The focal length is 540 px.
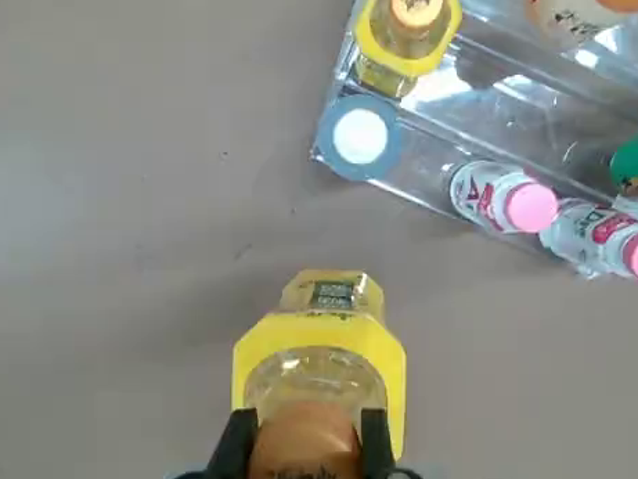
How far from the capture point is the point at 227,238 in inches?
25.13

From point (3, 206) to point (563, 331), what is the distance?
686mm

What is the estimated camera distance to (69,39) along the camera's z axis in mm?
610

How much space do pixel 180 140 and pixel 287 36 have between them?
0.168m

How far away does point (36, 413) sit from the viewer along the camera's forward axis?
0.694 m

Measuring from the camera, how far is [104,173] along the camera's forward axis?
634mm

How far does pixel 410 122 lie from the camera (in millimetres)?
537

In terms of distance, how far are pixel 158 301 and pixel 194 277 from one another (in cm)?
5.4

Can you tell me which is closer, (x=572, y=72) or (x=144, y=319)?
(x=572, y=72)

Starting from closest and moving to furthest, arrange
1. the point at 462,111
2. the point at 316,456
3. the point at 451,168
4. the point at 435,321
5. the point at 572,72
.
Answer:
the point at 316,456
the point at 572,72
the point at 462,111
the point at 451,168
the point at 435,321

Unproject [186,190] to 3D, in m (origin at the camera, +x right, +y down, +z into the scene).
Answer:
(-0.154, -0.057, 0.631)

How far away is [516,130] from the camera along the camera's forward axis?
0.518 meters

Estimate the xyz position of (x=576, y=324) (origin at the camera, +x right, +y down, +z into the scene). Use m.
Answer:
(0.310, 0.102, 0.629)

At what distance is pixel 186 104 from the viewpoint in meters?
0.614

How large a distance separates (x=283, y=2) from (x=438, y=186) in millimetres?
266

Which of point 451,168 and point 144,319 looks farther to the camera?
point 144,319

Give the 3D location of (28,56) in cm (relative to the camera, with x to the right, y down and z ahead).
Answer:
(-32.8, -20.7, 61.6)

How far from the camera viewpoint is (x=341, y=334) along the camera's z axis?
0.630 feet

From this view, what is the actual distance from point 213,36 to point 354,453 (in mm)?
557

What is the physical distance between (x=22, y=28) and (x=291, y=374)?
615mm

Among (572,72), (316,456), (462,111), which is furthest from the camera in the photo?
(462,111)

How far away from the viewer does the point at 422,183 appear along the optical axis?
0.607 m

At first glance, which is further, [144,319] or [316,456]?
[144,319]
